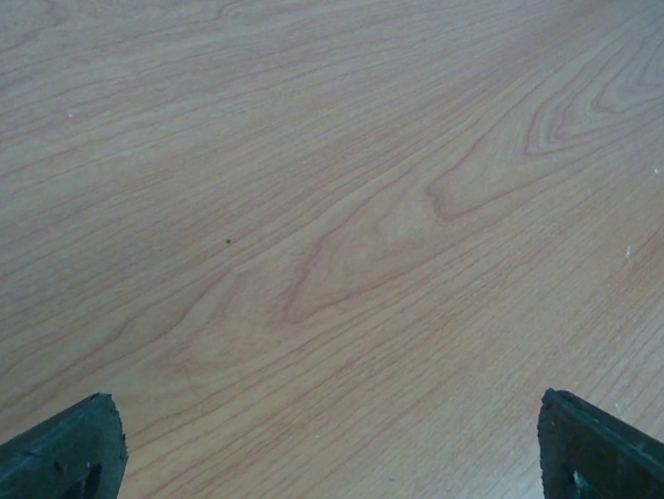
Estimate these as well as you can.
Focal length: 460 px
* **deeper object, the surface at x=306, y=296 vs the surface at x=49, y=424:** the surface at x=306, y=296
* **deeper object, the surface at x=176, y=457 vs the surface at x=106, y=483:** the surface at x=176, y=457
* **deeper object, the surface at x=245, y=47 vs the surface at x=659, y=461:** the surface at x=245, y=47
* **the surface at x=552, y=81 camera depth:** 0.341 meters
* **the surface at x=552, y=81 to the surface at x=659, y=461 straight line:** 0.337 meters
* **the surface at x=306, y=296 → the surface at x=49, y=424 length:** 0.135 meters
